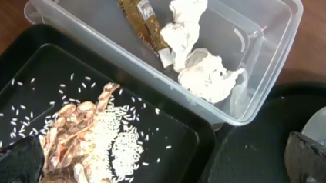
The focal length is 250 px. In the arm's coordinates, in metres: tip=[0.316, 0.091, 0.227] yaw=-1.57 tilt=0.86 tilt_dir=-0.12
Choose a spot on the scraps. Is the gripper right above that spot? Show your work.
Scraps: pixel (92, 135)
Spot straight below the gripper: (137, 157)
Error right in the image ≈ -0.055 m
Error up in the image ≈ 0.023 m
Image right, in the arm's axes = (cos(yaw), sin(yaw)) = (cos(-1.57), sin(-1.57)) = (0.001, -1.000)
Image up, in the arm's axes = (-sin(yaw), cos(yaw)) = (1.000, 0.001)
Move = error right · image right + error up · image up = -0.055 · (0.001, -1.000) + 0.023 · (1.000, 0.001) = (0.023, 0.055) m
Target = tip + move = (0.316, 0.091) + (0.023, 0.055) = (0.339, 0.146) m
Distance to move = √(0.023² + 0.055²) = 0.060 m
Lined up (within 0.02 m)? 0.060 ≥ 0.02, so no
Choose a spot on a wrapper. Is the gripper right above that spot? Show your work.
Wrapper: pixel (136, 8)
Spot straight below the gripper: (137, 157)
Error right in the image ≈ -0.013 m
Error up in the image ≈ 0.200 m
Image right, in the arm's axes = (cos(yaw), sin(yaw)) = (cos(-1.57), sin(-1.57)) = (0.001, -1.000)
Image up, in the arm's axes = (-sin(yaw), cos(yaw)) = (1.000, 0.001)
Move = error right · image right + error up · image up = -0.013 · (0.001, -1.000) + 0.200 · (1.000, 0.001) = (0.200, 0.013) m
Target = tip + move = (0.316, 0.091) + (0.200, 0.013) = (0.516, 0.104) m
Distance to move = √(0.200² + 0.013²) = 0.200 m
Lined up (within 0.02 m)? 0.200 ≥ 0.02, so no
